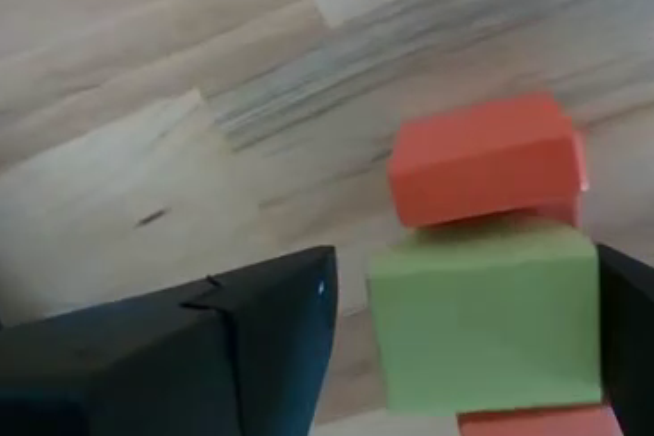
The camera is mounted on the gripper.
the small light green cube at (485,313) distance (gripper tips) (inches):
0.7
